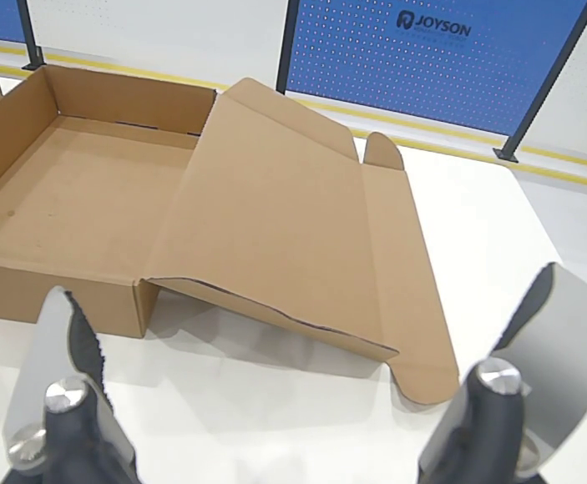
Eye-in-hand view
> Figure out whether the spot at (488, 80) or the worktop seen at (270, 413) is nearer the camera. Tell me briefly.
Closer: the worktop seen at (270, 413)
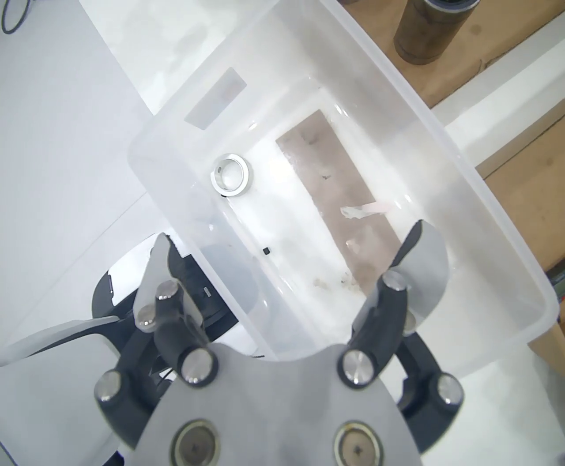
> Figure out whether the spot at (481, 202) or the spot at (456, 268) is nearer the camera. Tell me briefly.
Closer: the spot at (481, 202)
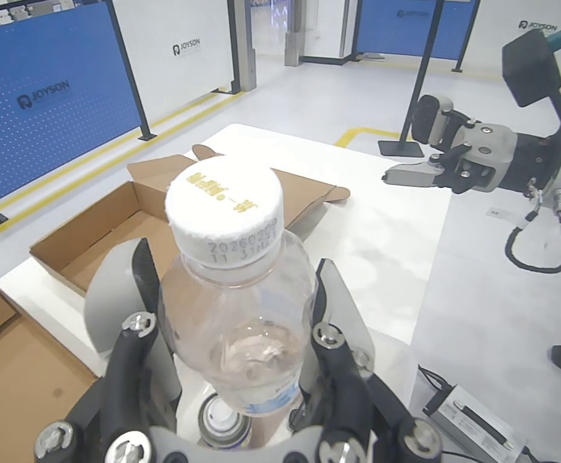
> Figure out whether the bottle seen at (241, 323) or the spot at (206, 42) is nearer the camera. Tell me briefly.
Closer: the bottle seen at (241, 323)
